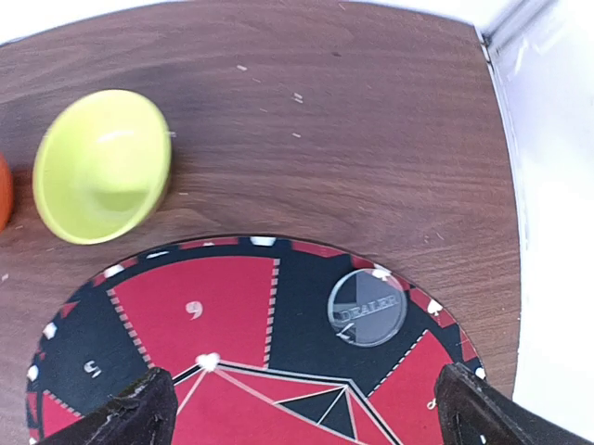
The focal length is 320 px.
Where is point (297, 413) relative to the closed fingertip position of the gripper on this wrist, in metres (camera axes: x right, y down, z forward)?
(-0.005, 0.103, 0.131)

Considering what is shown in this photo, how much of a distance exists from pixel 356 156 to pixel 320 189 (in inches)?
1.68

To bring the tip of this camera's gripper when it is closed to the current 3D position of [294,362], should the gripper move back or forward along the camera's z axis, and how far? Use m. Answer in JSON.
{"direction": "forward", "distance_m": 0.136}

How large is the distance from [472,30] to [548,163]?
0.593 ft

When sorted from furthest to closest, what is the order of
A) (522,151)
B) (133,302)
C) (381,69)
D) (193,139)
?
(522,151) → (381,69) → (193,139) → (133,302)

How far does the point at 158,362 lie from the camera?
8.56 inches

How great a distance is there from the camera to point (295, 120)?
0.835 ft

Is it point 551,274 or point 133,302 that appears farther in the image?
point 551,274

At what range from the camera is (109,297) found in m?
0.220

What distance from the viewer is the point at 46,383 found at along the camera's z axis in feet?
0.659

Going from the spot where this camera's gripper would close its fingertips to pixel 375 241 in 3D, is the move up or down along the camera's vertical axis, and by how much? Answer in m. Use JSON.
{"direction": "up", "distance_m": 0.037}

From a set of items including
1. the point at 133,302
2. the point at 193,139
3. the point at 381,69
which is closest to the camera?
the point at 133,302

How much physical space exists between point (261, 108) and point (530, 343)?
0.354m

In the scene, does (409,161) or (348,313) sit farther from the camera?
(409,161)

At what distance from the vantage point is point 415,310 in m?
0.242

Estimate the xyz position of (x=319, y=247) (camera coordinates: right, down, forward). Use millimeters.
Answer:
(14, 21, 241)

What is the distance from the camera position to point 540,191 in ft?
0.955

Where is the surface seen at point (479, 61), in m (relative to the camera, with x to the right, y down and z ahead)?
(0.201, -0.179, 0.286)

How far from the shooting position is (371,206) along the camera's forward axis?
25.2 centimetres

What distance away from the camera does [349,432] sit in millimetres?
224

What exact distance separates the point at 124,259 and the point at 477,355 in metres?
0.322

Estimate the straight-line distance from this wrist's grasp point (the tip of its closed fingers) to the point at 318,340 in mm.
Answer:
146

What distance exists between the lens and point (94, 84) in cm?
24.1

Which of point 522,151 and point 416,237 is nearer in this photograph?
point 416,237

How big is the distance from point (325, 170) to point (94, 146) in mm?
194

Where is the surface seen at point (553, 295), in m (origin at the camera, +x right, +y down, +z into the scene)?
(0.278, 0.083, 0.264)

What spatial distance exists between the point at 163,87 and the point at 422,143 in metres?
0.238
